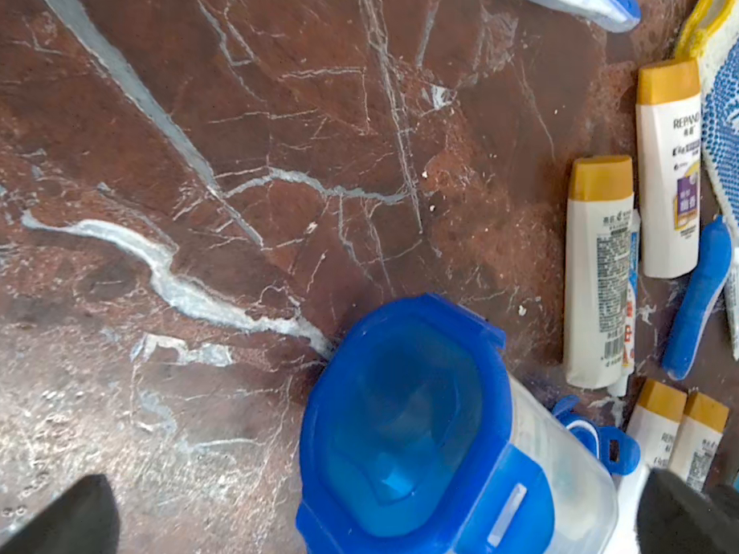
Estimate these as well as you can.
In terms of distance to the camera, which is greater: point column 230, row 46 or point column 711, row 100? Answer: Point column 711, row 100.
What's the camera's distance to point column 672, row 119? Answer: 29.0 centimetres.
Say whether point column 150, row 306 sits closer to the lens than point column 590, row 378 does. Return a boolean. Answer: True
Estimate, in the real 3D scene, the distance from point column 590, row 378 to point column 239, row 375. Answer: 19.4 centimetres.
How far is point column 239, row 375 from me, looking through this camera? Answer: 21.8 centimetres.
